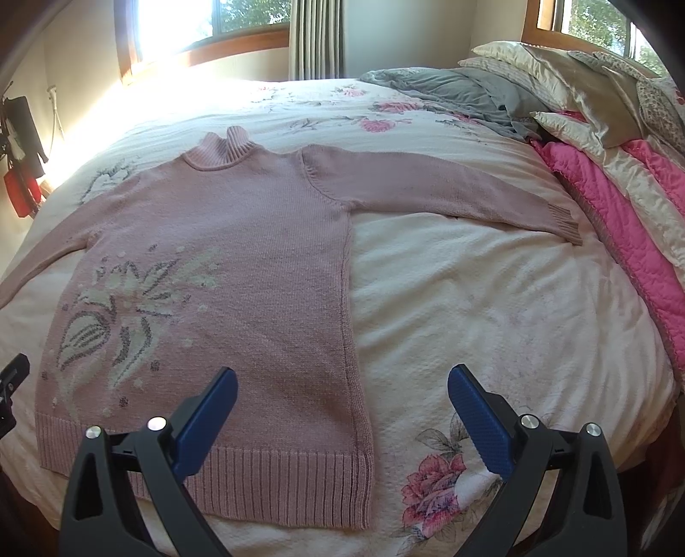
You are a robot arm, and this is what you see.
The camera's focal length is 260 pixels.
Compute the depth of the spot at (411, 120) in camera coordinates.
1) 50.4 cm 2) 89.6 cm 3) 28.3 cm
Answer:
1
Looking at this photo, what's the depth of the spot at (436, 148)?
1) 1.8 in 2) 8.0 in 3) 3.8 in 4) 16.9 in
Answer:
4
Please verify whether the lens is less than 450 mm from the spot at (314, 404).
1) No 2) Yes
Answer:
2
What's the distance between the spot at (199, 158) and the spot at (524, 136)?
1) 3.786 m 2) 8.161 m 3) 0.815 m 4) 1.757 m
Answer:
3
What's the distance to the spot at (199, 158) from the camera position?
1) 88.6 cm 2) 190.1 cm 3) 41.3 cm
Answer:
3
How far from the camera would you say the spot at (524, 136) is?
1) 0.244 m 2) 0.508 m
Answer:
2
